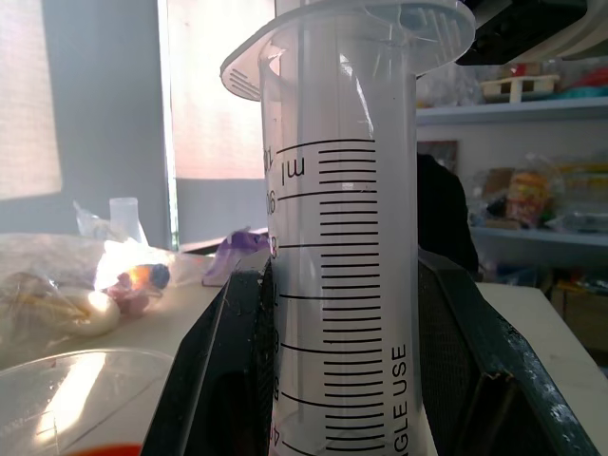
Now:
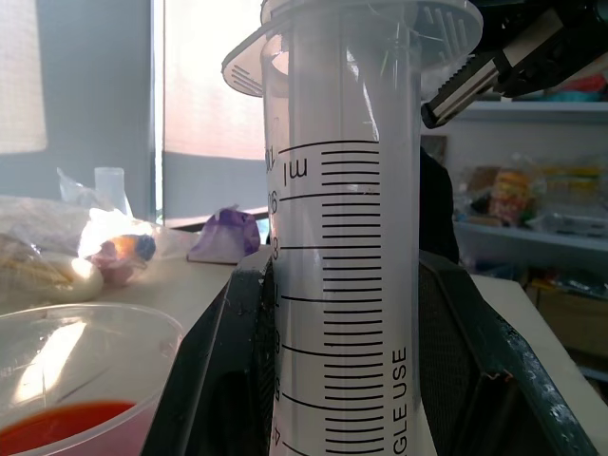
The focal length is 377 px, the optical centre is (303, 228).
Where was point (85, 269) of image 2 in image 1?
[102, 302]
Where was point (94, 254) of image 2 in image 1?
[110, 286]
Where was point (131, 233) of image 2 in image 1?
[146, 262]
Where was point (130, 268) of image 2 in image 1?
[146, 297]
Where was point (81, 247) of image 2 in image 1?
[97, 280]
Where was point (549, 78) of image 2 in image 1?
moved
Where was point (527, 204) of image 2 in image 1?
[546, 204]
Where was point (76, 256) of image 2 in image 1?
[92, 289]
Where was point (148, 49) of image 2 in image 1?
[156, 80]
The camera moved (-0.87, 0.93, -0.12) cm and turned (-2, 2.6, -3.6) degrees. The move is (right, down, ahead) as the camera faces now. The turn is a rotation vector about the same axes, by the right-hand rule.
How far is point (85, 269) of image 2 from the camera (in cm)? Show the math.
Match in image 1: (102, 302)
Lens distortion: small
Corrected for the turn = (102, 302) rotated by (2, -2.6, 3.6) degrees = (77, 277)
Shift in x = 77 - 85 = -8 px, too small to triangulate
Depth by eye ≈ 42.4 cm
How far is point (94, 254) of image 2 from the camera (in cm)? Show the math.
Match in image 1: (110, 286)
Lens distortion: small
Corrected for the turn = (110, 286) rotated by (2, -2.6, 3.6) degrees = (86, 261)
Shift in x = 86 - 94 = -8 px, too small to triangulate
Depth by eye ≈ 43.7 cm
